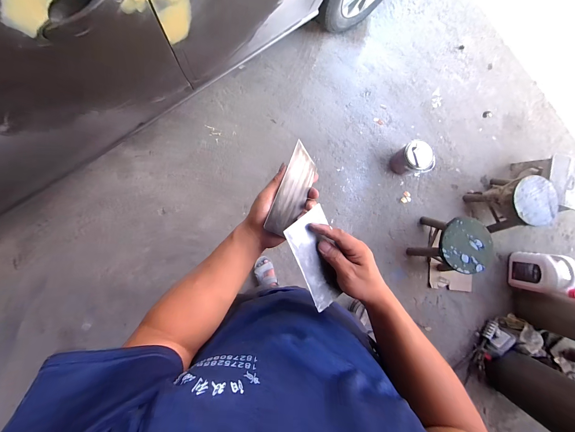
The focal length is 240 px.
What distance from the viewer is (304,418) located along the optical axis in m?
0.214

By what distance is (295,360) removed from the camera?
28.3 cm

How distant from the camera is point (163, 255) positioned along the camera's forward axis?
128.7cm

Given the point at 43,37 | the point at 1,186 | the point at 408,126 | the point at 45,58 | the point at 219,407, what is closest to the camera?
the point at 219,407

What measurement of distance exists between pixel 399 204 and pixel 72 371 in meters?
1.489

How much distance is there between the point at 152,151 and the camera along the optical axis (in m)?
1.314

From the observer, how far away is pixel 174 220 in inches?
51.53

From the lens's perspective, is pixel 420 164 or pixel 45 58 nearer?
pixel 45 58

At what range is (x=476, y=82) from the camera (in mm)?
1561

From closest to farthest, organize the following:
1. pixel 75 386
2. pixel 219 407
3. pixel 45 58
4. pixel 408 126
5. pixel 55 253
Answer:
pixel 219 407 < pixel 75 386 < pixel 45 58 < pixel 55 253 < pixel 408 126

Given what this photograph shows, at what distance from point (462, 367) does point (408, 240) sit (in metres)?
0.837

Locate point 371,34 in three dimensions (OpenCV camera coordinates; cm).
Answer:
(52.7, -113.4, 152.6)

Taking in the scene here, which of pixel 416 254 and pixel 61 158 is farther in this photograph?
pixel 416 254

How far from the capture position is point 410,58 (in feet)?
5.074

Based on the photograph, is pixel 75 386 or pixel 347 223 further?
pixel 347 223

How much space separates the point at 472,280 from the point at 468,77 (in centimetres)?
127.4

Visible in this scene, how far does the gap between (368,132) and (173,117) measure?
3.647 feet

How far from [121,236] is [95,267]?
0.654 ft

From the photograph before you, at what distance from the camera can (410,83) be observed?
4.956ft

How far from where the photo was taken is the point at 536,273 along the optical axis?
52.75 inches

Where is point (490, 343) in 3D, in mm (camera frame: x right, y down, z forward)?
(1174, 739, 1410)

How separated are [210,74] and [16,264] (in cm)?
130.8

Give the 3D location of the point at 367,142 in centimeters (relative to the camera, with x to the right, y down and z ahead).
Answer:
(47.2, -43.4, 144.3)
